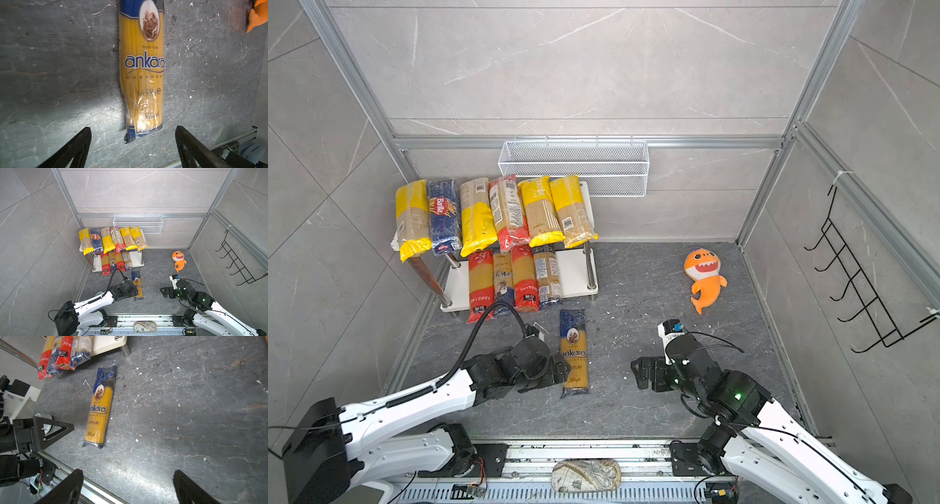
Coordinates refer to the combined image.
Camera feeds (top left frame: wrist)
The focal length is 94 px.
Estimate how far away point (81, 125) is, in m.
0.14
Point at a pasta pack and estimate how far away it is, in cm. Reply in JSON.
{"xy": [142, 73], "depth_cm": 14.1}
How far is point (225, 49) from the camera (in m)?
0.28
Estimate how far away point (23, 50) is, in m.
0.11
